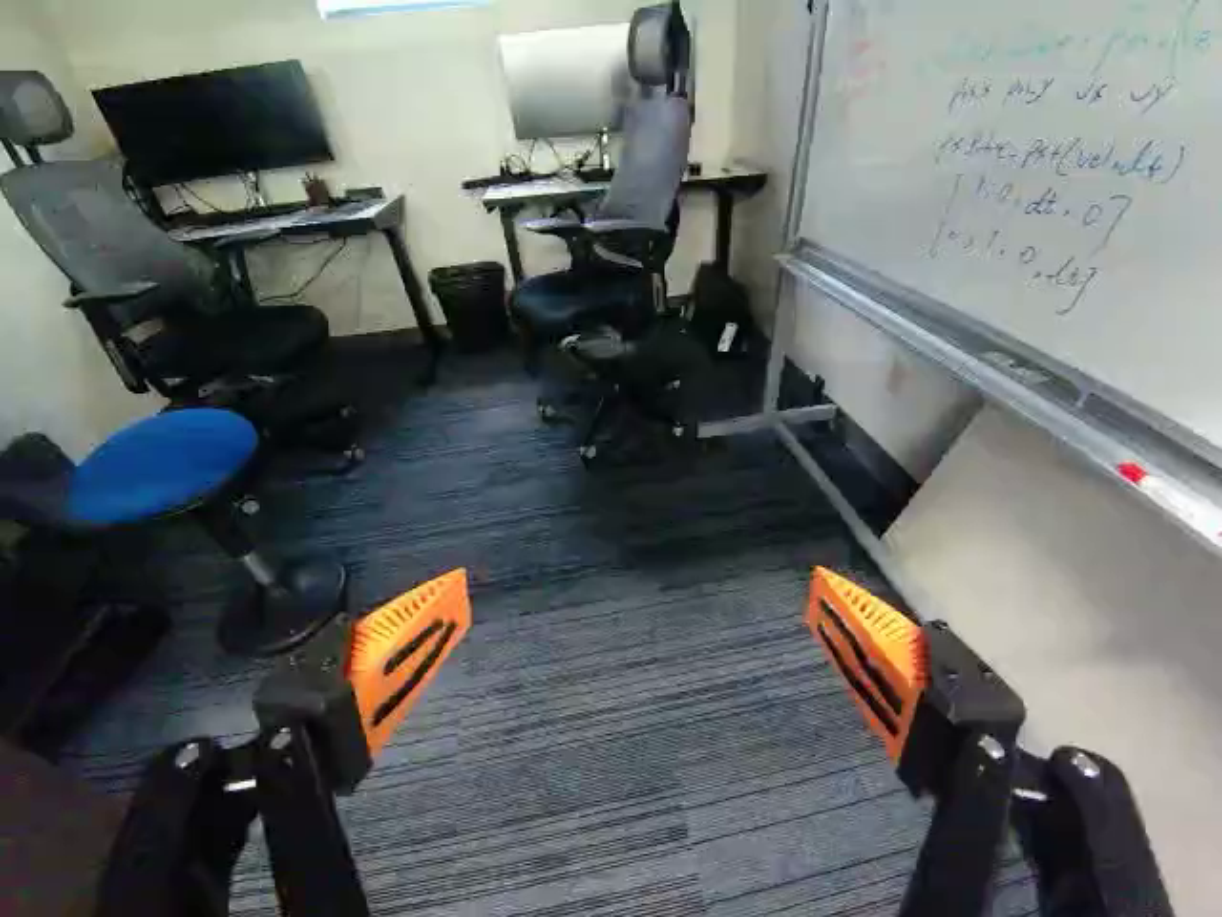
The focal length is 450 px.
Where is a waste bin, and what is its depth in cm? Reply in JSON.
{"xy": [470, 302], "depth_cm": 233.3}
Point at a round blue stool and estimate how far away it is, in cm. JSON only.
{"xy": [165, 467], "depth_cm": 88.5}
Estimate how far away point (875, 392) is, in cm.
149.1
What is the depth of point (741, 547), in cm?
133.9
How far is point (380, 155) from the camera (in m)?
2.072
